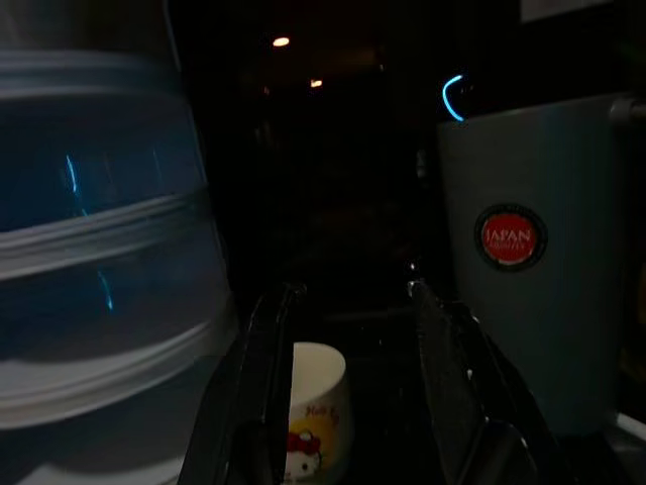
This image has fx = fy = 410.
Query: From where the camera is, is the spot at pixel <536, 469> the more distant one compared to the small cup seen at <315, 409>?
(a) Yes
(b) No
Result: (b)
